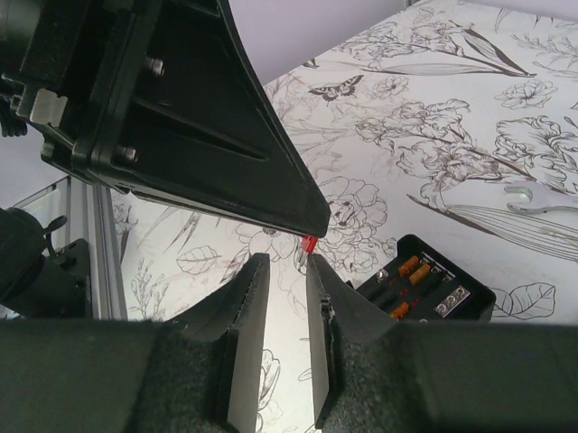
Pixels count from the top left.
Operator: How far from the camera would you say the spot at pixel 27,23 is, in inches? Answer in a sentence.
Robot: The camera sees the spot at pixel 27,23 at a depth of 3.9 in.
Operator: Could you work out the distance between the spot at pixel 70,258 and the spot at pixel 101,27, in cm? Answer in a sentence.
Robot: The distance of the spot at pixel 70,258 from the spot at pixel 101,27 is about 44.7 cm.
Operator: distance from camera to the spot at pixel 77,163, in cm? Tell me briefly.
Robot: The spot at pixel 77,163 sits 10.0 cm from the camera.
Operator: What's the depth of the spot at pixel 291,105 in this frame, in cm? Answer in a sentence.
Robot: The camera is separated from the spot at pixel 291,105 by 57.9 cm.
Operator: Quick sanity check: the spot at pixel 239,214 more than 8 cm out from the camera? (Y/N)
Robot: Y
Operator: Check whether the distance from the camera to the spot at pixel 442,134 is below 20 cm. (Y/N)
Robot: N
